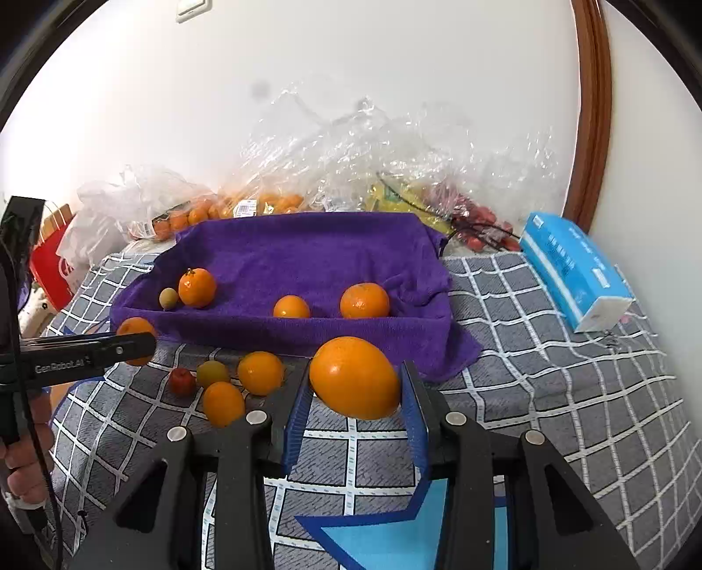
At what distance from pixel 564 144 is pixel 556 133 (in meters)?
0.03

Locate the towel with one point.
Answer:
(307, 254)

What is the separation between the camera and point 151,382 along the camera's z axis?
18.6cm

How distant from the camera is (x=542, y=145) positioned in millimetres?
310

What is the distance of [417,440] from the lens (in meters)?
0.08

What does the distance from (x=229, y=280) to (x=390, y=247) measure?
0.20 m

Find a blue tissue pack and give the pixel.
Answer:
[575, 268]

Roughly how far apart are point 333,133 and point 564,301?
1.342 ft

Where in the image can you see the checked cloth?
[549, 373]

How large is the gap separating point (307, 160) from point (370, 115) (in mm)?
135

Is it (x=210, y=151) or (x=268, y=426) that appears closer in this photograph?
(x=268, y=426)

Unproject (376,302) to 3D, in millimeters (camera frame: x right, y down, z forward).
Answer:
(16, 3, 222)

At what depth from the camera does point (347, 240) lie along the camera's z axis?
354 millimetres

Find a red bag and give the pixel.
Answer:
[53,268]

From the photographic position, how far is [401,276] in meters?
0.28

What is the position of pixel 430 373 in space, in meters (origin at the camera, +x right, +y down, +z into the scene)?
(0.055, 0.056, 0.191)

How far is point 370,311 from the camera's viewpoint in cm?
21.9

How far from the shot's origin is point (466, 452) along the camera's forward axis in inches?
2.41

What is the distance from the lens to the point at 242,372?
0.18 m

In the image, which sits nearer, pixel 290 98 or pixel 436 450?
pixel 436 450

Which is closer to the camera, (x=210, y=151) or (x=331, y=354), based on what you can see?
(x=331, y=354)
